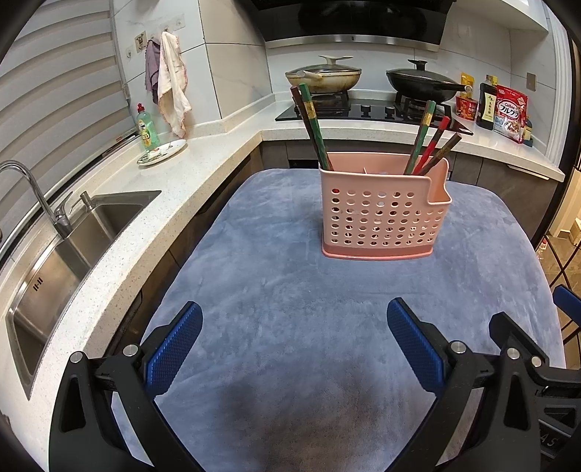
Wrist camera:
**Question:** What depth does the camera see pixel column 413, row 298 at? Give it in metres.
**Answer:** Its depth is about 0.268 m.

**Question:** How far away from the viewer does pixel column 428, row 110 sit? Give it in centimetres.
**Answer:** Somewhere near 22.9 cm.

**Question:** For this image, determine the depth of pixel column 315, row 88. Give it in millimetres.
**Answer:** Pixel column 315, row 88 sits about 729 mm away.

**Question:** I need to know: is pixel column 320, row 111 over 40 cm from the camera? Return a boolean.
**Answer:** True

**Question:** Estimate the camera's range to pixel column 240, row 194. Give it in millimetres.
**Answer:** 503 mm.

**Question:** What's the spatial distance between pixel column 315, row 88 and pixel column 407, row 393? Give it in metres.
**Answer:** About 0.915 m apart.

